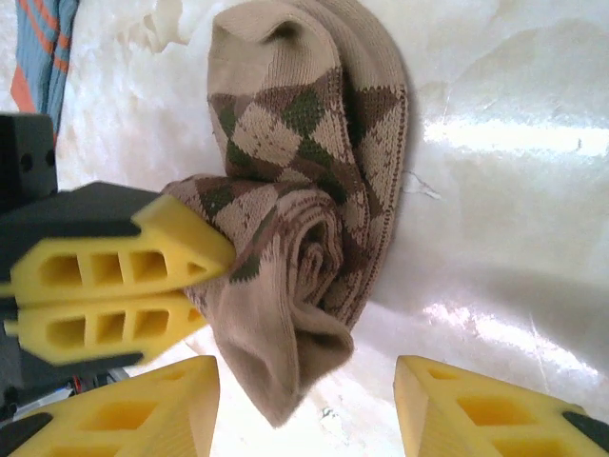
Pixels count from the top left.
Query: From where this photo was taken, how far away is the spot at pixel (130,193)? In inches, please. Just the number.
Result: 5.4
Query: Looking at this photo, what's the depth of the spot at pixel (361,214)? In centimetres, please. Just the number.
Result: 12.0
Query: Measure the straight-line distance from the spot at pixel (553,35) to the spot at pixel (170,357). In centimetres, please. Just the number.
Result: 28.2
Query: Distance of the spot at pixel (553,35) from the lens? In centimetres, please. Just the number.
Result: 8.9
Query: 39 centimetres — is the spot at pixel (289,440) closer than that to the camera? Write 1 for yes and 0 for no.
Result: 1
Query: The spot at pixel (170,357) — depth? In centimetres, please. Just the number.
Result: 27.6
